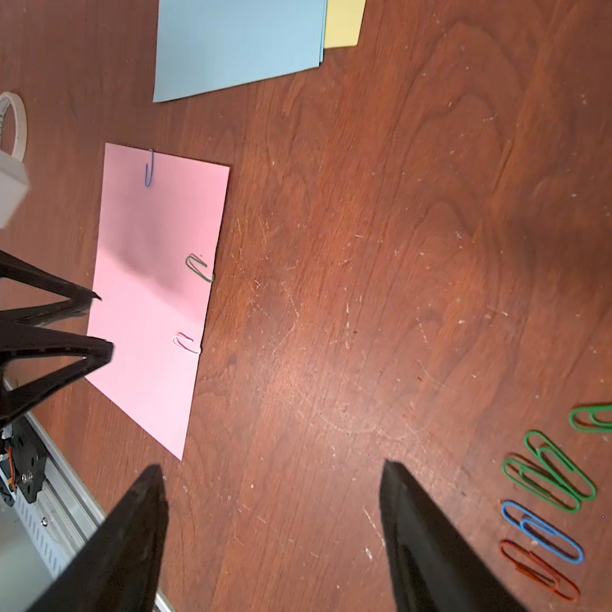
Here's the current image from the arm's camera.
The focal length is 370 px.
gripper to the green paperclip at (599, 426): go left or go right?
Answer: right
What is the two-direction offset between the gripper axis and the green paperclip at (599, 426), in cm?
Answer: right 12.2 cm; down 2.3 cm
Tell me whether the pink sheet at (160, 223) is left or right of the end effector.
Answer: left
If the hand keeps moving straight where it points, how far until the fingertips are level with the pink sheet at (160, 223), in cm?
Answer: 21.3 cm
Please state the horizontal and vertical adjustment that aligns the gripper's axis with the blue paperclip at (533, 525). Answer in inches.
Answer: right 4.1 in; down 2.6 in
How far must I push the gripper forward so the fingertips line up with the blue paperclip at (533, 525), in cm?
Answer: 3.2 cm
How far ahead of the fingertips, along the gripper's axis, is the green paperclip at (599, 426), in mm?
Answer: 41 mm
